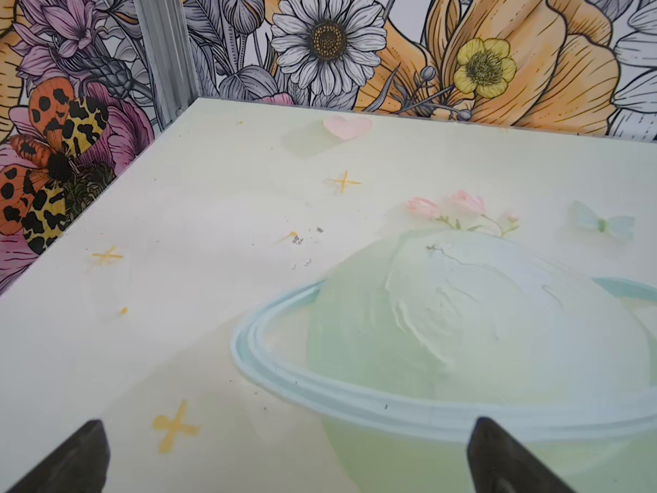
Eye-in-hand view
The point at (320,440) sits 18.3 centimetres from the camera.
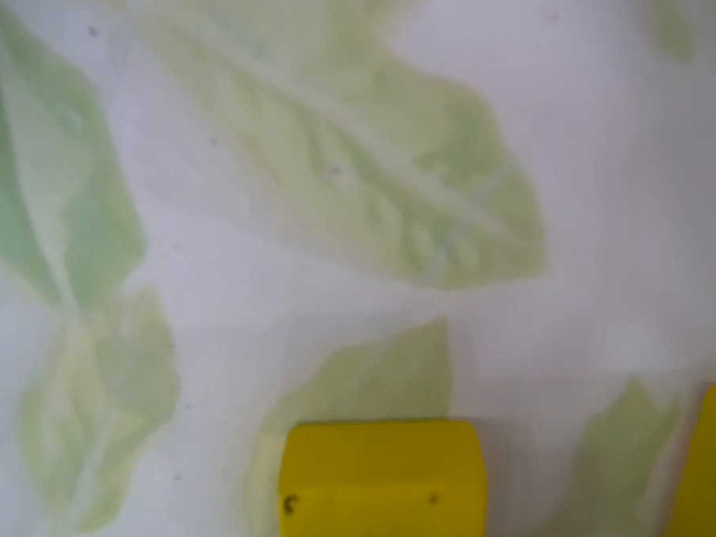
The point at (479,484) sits 7.1 centimetres from the camera.
